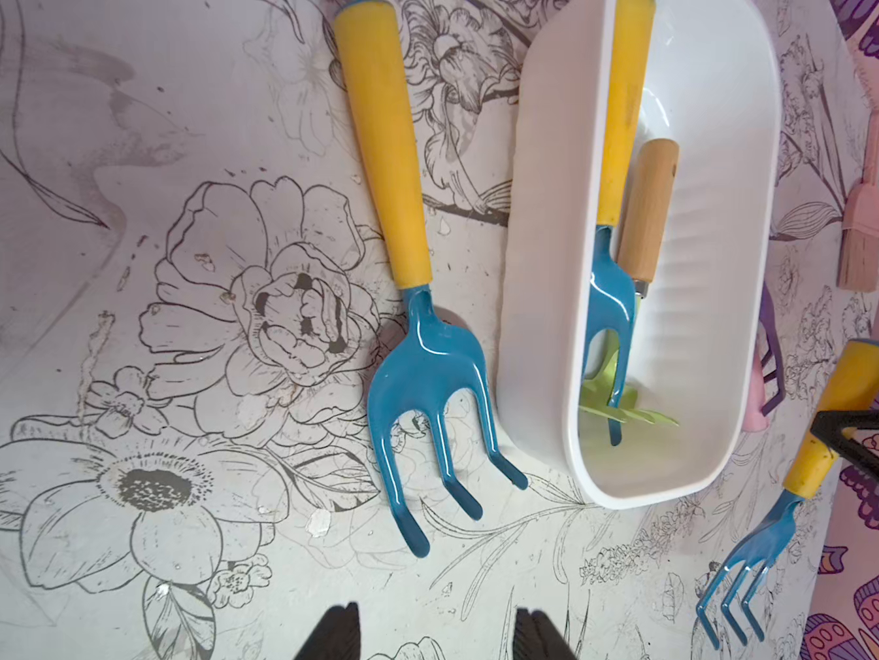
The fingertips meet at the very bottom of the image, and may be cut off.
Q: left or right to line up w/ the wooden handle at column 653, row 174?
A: right
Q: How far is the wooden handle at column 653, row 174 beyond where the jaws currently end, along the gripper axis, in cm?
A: 23.2 centimeters
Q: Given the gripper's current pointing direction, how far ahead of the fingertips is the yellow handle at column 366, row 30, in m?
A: 0.143 meters
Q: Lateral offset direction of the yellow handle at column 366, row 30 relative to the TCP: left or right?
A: left
